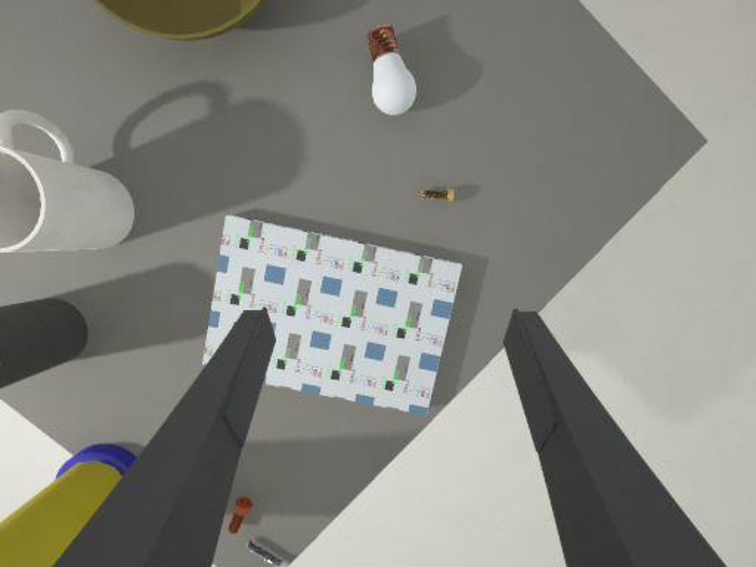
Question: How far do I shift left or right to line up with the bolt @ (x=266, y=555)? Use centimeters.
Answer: left 13.1

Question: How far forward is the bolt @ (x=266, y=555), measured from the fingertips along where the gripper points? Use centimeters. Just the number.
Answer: 3.1

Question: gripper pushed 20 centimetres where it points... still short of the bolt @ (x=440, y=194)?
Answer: yes

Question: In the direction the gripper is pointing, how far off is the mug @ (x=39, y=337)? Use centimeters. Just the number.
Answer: 13.7

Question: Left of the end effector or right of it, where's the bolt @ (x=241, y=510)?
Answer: left

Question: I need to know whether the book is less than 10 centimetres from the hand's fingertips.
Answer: no

